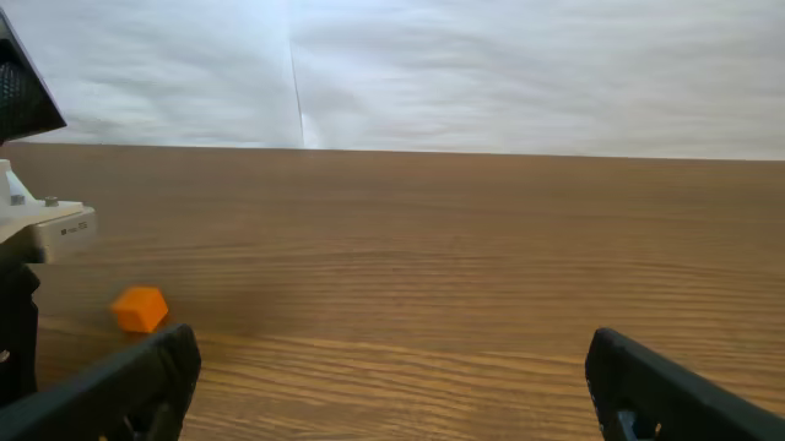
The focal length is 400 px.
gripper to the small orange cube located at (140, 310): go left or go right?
left
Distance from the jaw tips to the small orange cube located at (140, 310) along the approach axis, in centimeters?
17.4 centimeters
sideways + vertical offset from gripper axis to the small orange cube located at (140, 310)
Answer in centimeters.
left: 20.5 centimeters, down: 14.0 centimeters
